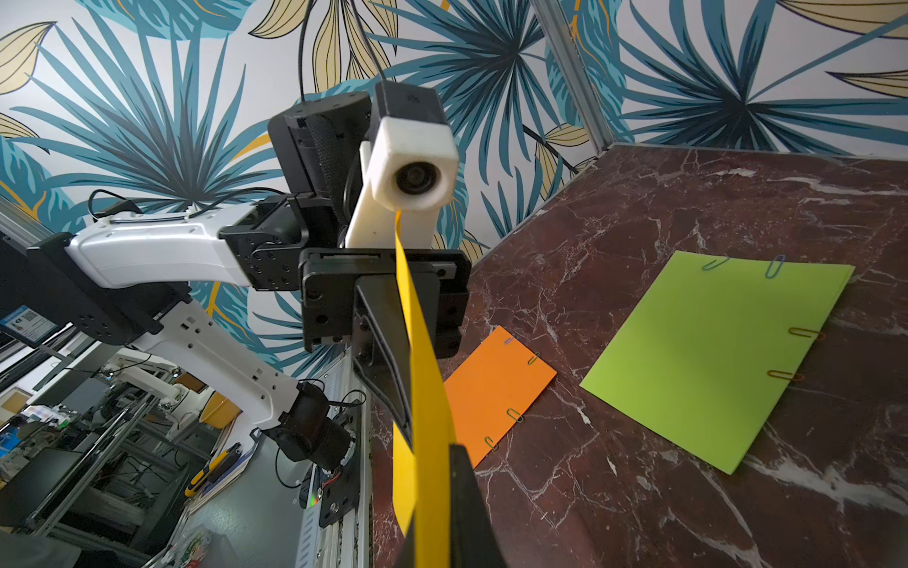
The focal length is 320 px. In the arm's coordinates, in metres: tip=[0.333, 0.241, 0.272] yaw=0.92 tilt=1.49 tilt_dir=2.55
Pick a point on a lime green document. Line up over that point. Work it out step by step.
Lime green document: at (685, 361)
Going straight down, the gripper lands: below the picture
Error right in the picture ~ 0.123 m
Error up in the picture ~ 0.179 m
Picture right, in the arm's axes = (cos(yaw), sin(yaw)) = (cos(0.92), sin(0.92)) = (0.606, 0.796)
Picture up, in the arm's axes = (-sin(yaw), cos(yaw)) = (-0.796, 0.606)
Move = error right * picture right + error up * picture up = 0.123 * (0.606, 0.796) + 0.179 * (-0.796, 0.606) = (-0.068, 0.206) m
Target = tip + move = (0.333, 0.241) + (-0.068, 0.206) = (0.265, 0.447) m
Length of the move = sqrt((-0.068)**2 + 0.206**2) = 0.217 m
Lined up already (within 0.02 m)? 0.217 >= 0.02, so no
